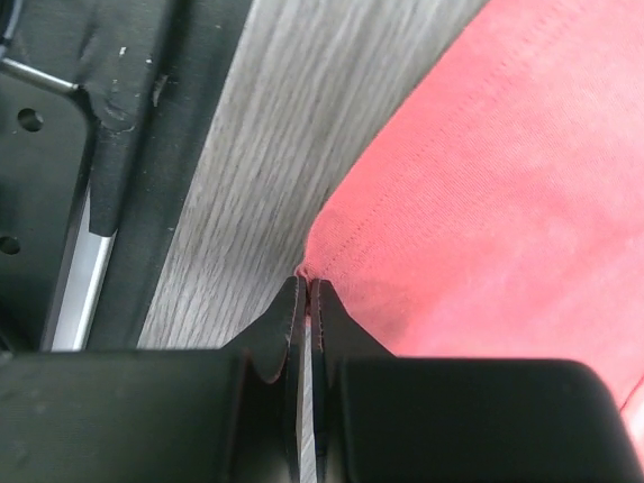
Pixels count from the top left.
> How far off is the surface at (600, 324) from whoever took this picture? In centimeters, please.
About 17.0 centimeters.
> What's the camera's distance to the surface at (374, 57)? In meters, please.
About 0.125 meters.
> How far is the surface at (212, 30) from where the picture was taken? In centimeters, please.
About 12.3 centimeters.
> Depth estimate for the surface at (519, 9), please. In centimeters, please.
About 12.3 centimeters.
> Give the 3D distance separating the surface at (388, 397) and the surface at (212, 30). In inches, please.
About 4.7 inches.
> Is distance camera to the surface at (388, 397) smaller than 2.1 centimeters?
No.
